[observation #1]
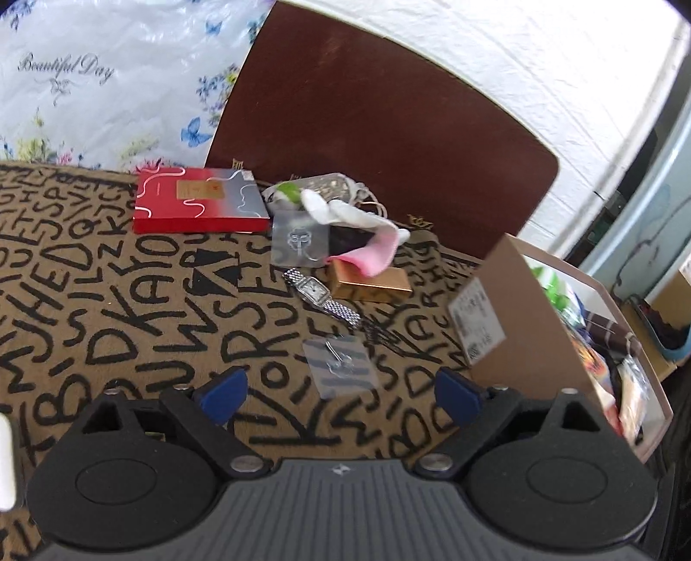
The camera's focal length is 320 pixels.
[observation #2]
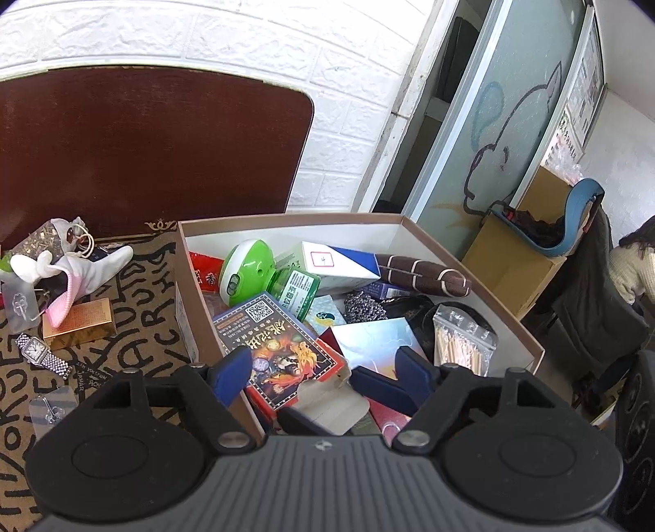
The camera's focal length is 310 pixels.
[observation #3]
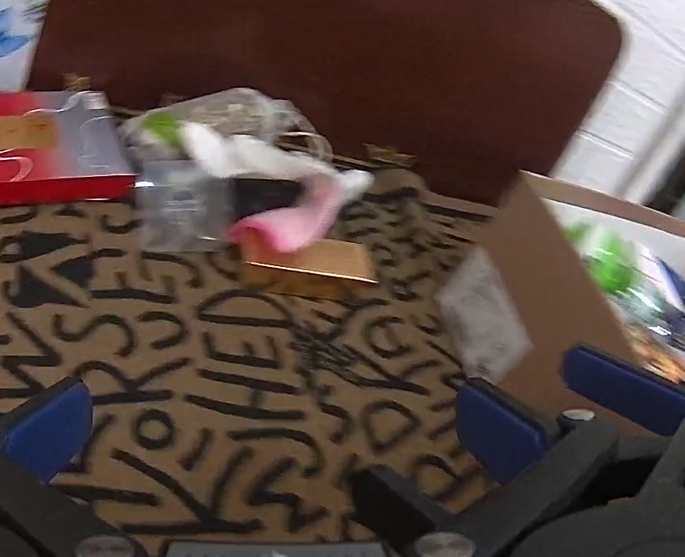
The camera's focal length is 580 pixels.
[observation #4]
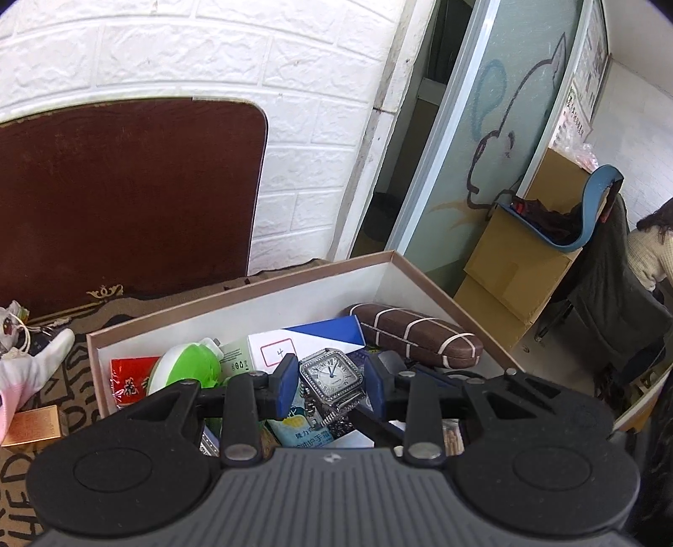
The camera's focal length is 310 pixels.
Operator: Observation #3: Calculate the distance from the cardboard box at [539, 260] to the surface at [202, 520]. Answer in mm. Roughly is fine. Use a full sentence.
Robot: As the crow flies, the cardboard box at [539, 260] to the surface at [202, 520] is 230 millimeters.
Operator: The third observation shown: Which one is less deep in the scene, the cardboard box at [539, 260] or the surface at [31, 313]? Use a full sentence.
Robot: The nearer to the camera, of the cardboard box at [539, 260] and the surface at [31, 313], is the surface at [31, 313].
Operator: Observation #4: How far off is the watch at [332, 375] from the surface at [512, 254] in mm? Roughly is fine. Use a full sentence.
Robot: A string stretched from the surface at [512, 254] to the watch at [332, 375] would measure 959 millimeters.
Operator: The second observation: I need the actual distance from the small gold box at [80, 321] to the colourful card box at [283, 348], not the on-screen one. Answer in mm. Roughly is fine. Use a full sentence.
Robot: distance from the small gold box at [80, 321] to the colourful card box at [283, 348] is roughly 205 millimeters
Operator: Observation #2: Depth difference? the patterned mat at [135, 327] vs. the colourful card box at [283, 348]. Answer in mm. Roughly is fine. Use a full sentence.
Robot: Along the optical axis, the patterned mat at [135, 327] is offset behind the colourful card box at [283, 348] by 71 millimeters.
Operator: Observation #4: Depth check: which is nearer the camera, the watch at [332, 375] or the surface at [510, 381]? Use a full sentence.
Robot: Of the watch at [332, 375] and the surface at [510, 381], the lower depth value goes to the watch at [332, 375].
